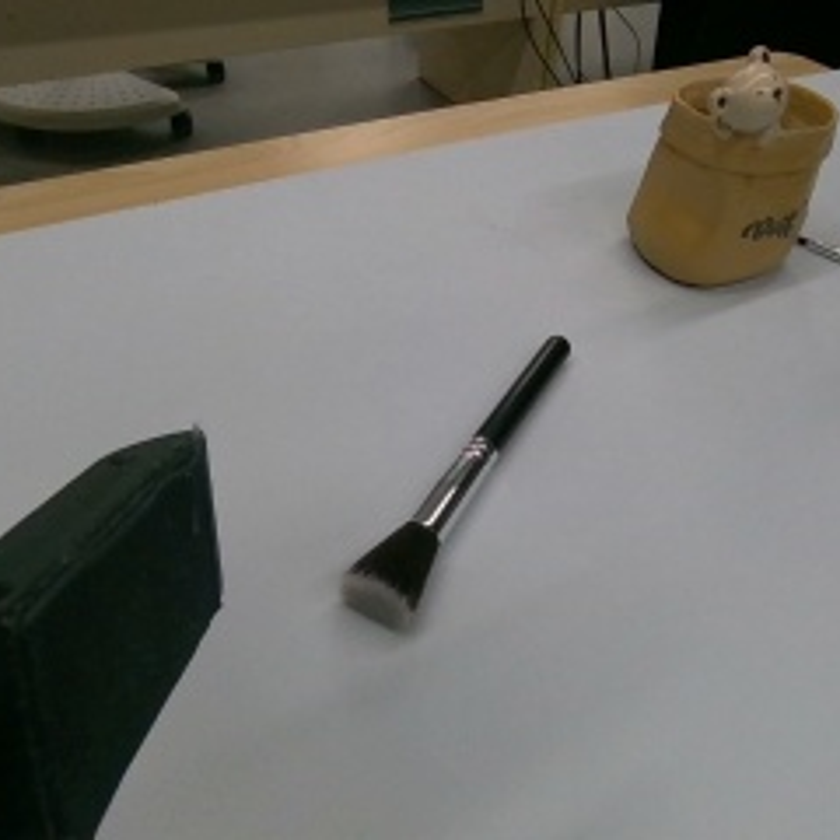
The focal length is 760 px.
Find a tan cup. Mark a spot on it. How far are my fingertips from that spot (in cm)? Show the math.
Where the fingertips would meet: pixel (534, 469), depth: about 11.4 cm
Tan cup: pixel (733, 187), depth: about 33.4 cm
Ahead = object depth - fingertip depth = 33.4 - 11.4 = 22.0 cm
Right of the fingertips: about 10.7 cm
Down from the fingertips: about -11.0 cm
Distance = sqrt(ahead^2 + right^2 + down^2) = sqrt(22.0^2 + 10.7^2 + (-11.0)^2) = 26.8 cm
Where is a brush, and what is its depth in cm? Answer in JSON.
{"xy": [460, 481], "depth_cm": 26.0}
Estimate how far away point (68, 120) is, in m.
1.661
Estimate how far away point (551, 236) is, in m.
0.399
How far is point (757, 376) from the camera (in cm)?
32.5
